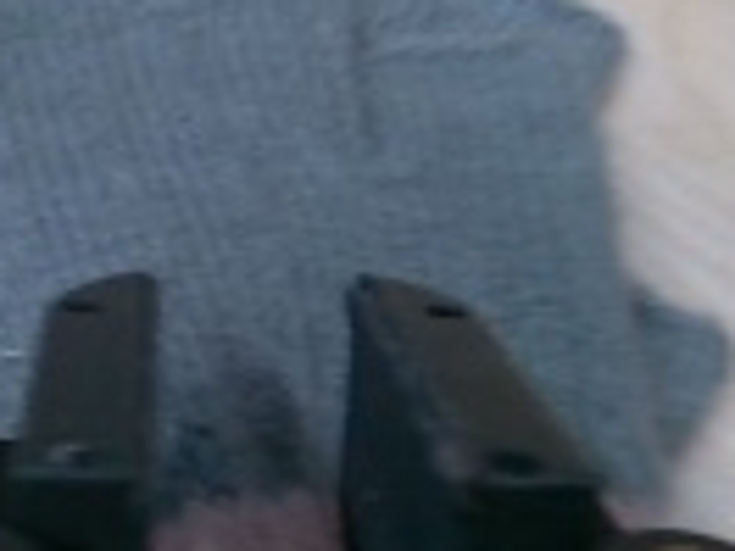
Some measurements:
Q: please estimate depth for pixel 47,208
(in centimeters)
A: 14.0 centimeters
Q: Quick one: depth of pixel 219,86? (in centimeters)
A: 15.9 centimeters
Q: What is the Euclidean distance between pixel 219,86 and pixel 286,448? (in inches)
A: 2.2 inches
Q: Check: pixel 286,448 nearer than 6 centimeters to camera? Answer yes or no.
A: No
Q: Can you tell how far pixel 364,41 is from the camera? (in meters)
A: 0.170 meters
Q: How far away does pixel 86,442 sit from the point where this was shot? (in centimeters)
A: 7.5 centimeters
